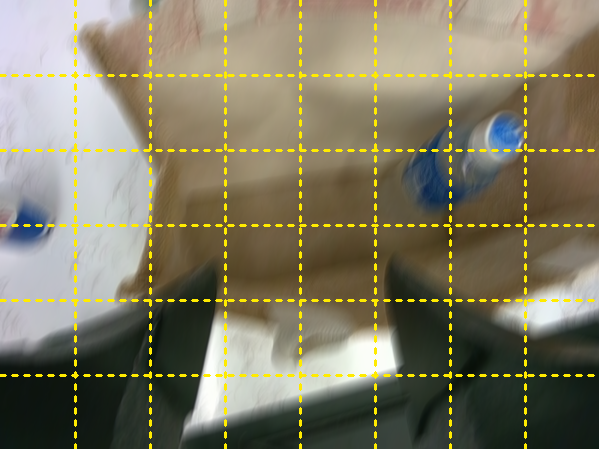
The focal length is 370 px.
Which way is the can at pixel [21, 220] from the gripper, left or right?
left
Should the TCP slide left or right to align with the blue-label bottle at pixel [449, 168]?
right
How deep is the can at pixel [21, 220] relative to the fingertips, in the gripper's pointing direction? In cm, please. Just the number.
14.1
